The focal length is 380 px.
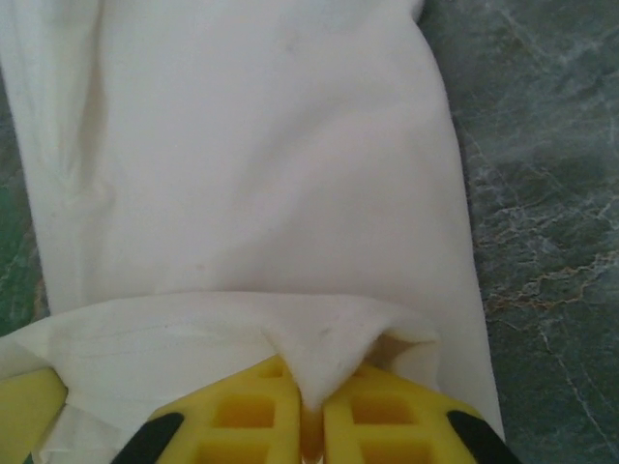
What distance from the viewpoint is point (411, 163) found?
10.4 cm

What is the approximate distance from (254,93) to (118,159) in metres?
0.074

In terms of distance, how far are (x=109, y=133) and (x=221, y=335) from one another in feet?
0.332

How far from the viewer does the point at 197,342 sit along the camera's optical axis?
0.434 ft

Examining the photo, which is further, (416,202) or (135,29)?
(135,29)

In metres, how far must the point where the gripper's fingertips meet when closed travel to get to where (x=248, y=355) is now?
0.039

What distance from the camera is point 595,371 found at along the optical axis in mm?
88

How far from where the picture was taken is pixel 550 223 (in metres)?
0.091

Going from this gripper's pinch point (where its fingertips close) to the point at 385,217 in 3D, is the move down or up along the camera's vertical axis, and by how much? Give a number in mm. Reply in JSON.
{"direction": "up", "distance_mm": 38}

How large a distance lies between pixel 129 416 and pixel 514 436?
13.6 centimetres

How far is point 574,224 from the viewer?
8.8 cm

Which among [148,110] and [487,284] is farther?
[148,110]

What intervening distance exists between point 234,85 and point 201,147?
0.026 m

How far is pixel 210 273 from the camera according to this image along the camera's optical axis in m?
0.136

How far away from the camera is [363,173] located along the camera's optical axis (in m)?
0.110

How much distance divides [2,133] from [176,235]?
156 mm

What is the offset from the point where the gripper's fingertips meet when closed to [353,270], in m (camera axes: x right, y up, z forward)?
(0.012, 0.023, 0.020)

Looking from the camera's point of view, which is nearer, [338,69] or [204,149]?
[338,69]

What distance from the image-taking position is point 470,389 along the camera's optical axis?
3.94 inches

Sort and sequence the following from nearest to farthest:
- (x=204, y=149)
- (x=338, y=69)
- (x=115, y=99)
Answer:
1. (x=338, y=69)
2. (x=204, y=149)
3. (x=115, y=99)

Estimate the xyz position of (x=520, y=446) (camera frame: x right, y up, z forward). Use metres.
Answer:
(0.053, -0.056, 0.097)

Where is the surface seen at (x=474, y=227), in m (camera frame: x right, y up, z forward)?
(0.042, 0.000, 0.099)

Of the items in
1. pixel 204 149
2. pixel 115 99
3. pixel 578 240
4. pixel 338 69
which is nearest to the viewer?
pixel 578 240

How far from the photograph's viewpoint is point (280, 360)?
85 millimetres

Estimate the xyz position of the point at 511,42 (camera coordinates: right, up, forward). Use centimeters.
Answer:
(4.9, 4.6, 9.2)

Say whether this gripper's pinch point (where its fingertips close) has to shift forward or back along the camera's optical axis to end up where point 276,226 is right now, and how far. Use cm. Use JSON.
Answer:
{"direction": "forward", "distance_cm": 2.9}

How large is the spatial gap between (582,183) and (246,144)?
96 millimetres
